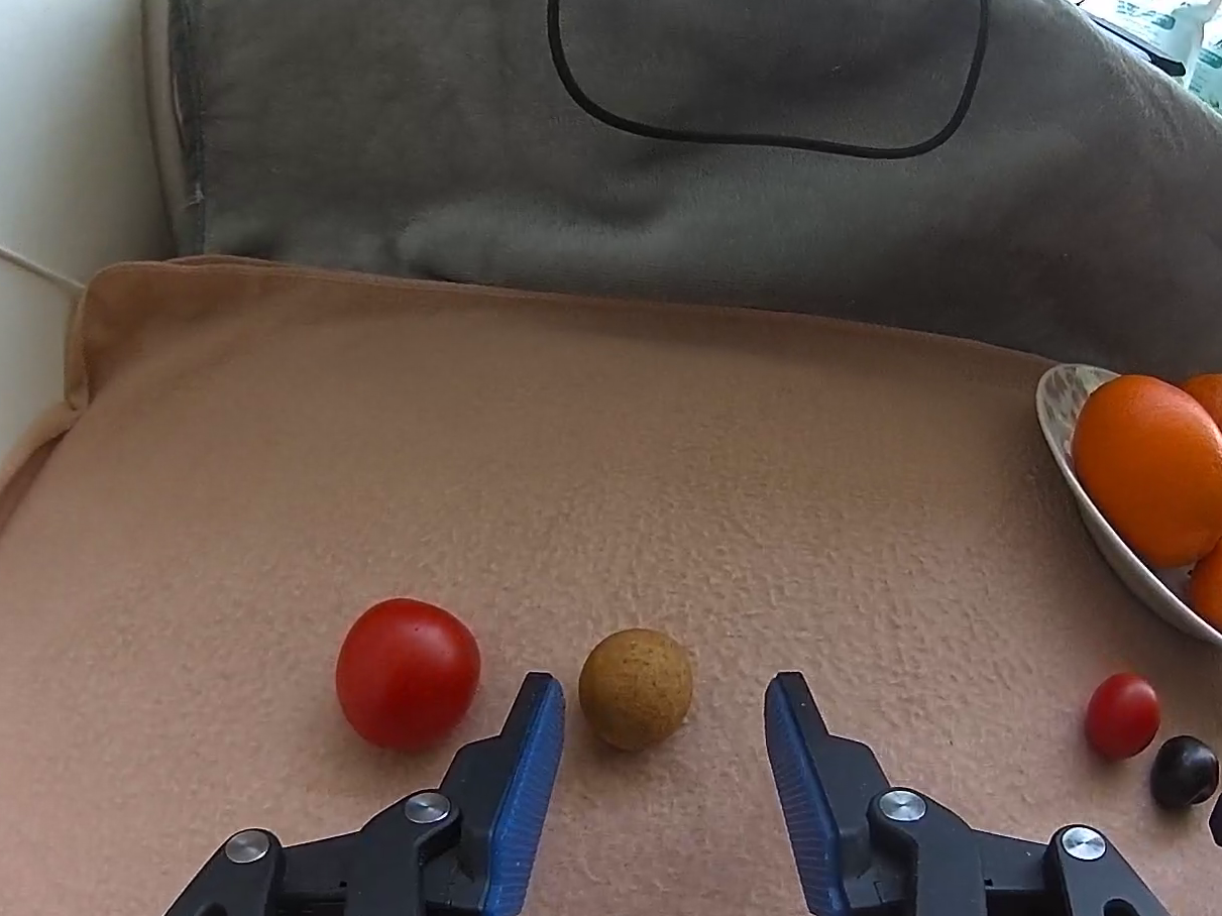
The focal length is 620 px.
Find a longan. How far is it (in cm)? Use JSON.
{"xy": [636, 687], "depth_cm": 12.2}
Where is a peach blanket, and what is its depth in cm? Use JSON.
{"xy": [677, 485], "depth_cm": 18.9}
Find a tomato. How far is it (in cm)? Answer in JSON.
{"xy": [409, 685], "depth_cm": 11.4}
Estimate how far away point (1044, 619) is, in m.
0.173
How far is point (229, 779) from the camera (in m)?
0.107
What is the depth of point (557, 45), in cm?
14.6
